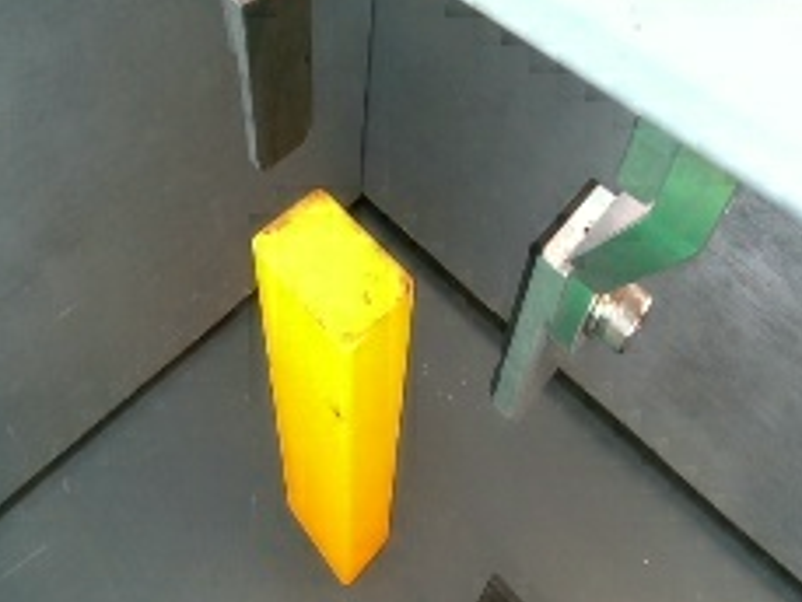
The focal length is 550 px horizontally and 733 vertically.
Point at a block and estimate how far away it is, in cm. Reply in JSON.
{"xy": [337, 313], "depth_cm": 17.1}
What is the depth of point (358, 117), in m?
0.405
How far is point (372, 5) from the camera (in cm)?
39.7
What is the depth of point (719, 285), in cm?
29.4
